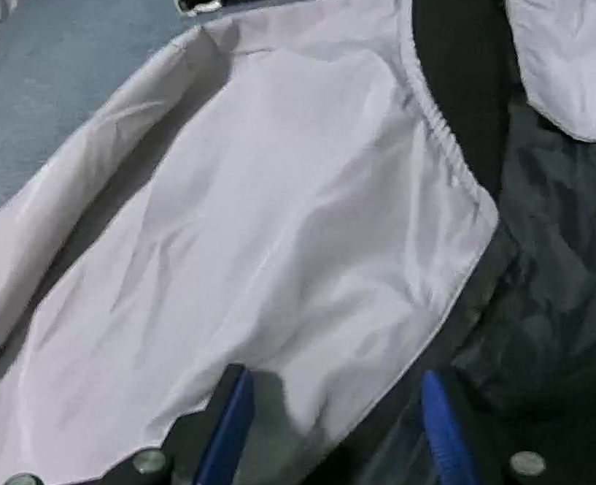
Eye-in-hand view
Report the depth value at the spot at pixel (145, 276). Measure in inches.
approximately 6.4 inches
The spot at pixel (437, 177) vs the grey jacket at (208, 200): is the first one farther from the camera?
no
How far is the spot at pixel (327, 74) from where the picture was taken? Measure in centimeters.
approximately 17.1 centimeters
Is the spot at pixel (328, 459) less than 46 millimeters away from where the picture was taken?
no
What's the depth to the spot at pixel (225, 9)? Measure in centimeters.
approximately 29.4 centimeters
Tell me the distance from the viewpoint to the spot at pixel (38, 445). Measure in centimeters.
approximately 14.4 centimeters
